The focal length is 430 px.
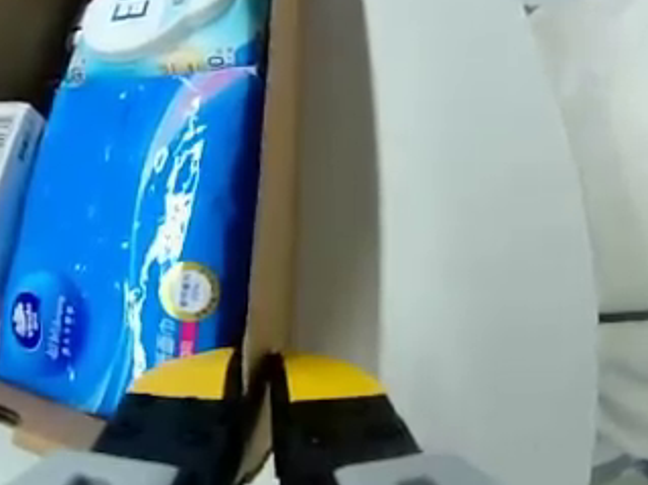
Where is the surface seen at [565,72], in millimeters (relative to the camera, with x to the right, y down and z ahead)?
(144, -88, 204)

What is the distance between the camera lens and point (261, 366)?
111mm

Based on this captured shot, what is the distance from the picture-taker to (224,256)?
0.14 metres

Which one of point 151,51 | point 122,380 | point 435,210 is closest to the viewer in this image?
point 122,380

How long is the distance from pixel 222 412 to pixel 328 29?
0.21 m

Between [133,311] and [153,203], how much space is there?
0.121ft

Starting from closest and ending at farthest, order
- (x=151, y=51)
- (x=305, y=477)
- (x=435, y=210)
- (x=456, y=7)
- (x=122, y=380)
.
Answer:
(x=305, y=477), (x=122, y=380), (x=151, y=51), (x=435, y=210), (x=456, y=7)

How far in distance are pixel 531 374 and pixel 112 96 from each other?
21.3 cm

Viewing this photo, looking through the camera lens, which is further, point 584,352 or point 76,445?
point 584,352

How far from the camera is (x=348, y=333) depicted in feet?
0.59

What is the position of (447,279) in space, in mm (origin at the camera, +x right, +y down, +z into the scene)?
(54, 17, 181)

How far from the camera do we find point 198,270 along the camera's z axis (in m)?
0.13

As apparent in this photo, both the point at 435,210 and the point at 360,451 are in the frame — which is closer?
the point at 360,451

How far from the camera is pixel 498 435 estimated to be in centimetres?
16.2

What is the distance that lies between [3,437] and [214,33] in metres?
0.24

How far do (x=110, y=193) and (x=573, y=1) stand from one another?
30.1cm

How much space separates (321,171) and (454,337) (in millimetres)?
97

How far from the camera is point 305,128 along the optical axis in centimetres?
20.4

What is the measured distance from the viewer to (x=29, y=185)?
0.14m

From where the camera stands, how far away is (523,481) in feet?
0.51

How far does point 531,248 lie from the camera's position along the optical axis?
182 mm

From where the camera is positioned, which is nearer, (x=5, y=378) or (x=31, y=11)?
(x=5, y=378)

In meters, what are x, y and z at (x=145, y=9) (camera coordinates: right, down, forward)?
(-0.077, -0.102, 0.156)
